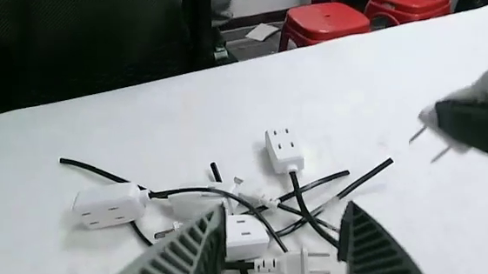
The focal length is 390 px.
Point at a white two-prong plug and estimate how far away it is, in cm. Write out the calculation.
Pixel: (294, 263)
Endpoints: (254, 264), (316, 264)
Apparent size = 316 − 254 = 62 px
Physical size ≈ 4.4 cm
Distance from the camera = focal length × physical size / apparent size = 390 × 4.4 / 62 = 27.7 cm
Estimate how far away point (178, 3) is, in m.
0.639
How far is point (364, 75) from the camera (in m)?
0.477
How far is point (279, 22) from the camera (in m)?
2.145
